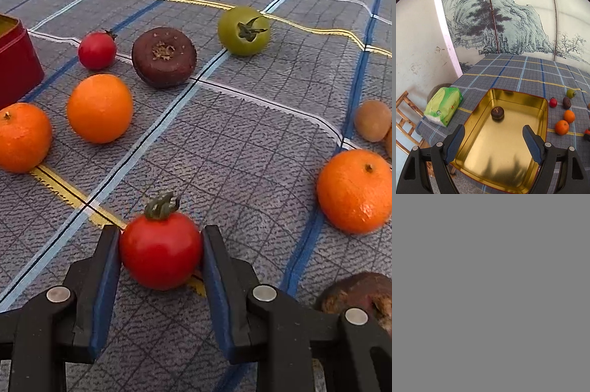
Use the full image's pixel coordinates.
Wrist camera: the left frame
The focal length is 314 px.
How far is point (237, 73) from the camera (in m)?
0.205
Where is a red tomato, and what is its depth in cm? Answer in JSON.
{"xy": [160, 249], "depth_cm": 10.1}
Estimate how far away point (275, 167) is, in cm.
14.8
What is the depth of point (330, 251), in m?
0.119
